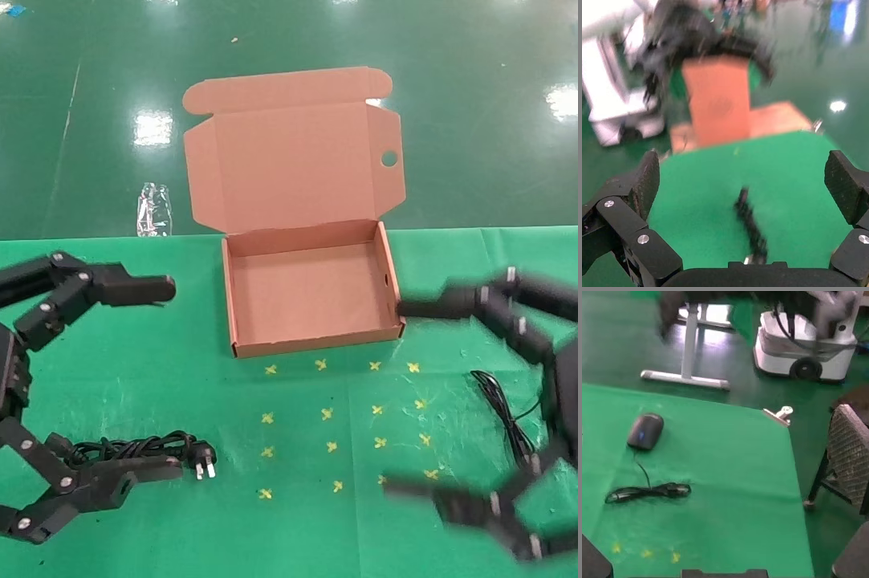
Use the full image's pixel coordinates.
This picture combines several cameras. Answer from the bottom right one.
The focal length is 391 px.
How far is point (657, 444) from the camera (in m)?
0.68
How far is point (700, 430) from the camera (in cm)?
71.5
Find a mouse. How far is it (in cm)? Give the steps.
Location: (645, 430)
Opposite edges: (632, 426), (658, 436)
Apparent size = sqrt((658 - 632)^2 + (436 - 426)^2) = 28 px
Real size: about 5.1 cm
Depth = focal length * real size / apparent size = 391 * 5.1 / 28 = 71.2 cm
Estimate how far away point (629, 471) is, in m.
0.63
